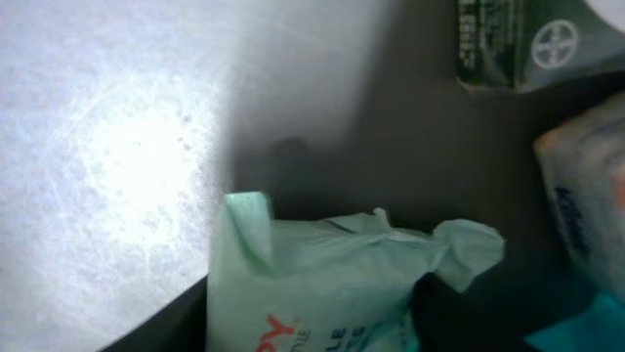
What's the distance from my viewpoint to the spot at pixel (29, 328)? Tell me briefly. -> In camera coordinates, the spot at pixel (29, 328) has a depth of 109 millimetres.
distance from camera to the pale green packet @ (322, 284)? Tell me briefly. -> The distance from the camera to the pale green packet @ (322, 284) is 74 millimetres.
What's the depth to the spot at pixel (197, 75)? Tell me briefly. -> The spot at pixel (197, 75) is at a depth of 89 millimetres.
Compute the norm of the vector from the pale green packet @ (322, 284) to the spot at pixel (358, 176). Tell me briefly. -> From the pale green packet @ (322, 284) to the spot at pixel (358, 176) it is 37 millimetres.
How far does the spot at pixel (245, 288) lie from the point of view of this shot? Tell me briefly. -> From the lens, the spot at pixel (245, 288) is about 70 millimetres away.
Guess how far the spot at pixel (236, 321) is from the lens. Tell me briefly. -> The distance between the lens and the spot at pixel (236, 321) is 71 millimetres.
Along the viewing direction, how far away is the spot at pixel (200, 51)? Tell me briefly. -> The spot at pixel (200, 51) appears at a camera distance of 87 millimetres.
